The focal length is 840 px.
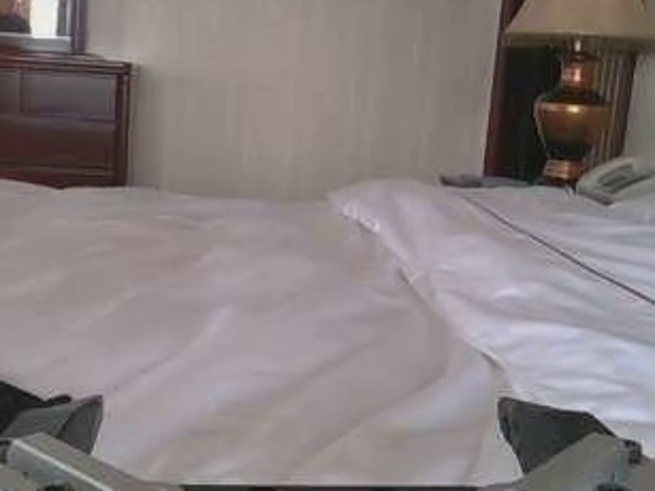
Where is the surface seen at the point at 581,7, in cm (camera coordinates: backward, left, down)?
(-230.1, -68.5, -64.7)

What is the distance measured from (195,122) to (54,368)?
2.972 m

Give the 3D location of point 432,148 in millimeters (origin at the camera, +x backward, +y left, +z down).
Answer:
(-3720, -454, -429)

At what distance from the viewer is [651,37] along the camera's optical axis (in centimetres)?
232.4

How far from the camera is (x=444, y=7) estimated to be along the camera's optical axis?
3609mm

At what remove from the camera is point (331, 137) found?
11.952 feet

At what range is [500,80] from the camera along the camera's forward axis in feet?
11.773

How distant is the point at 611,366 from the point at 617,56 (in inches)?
86.47

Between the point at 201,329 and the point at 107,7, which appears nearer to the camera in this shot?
the point at 201,329

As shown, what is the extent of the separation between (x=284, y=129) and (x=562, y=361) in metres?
2.970

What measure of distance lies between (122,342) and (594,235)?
2.136ft

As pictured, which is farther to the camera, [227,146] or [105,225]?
[227,146]

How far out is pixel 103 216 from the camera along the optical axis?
4.161 ft

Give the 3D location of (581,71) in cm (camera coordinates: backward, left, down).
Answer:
(-242.8, -72.0, -49.8)

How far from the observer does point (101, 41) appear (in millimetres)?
3407

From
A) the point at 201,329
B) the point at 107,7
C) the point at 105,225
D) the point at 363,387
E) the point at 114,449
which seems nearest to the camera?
the point at 114,449

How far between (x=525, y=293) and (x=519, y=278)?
1.36 inches

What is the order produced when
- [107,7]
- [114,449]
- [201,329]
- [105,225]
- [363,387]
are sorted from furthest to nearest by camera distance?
[107,7], [105,225], [201,329], [363,387], [114,449]

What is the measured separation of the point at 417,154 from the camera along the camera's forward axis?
12.185ft

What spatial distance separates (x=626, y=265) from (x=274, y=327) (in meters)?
0.420

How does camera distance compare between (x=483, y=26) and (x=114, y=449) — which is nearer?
(x=114, y=449)

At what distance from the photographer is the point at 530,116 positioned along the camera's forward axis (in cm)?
359.6

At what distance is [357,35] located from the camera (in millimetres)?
3575
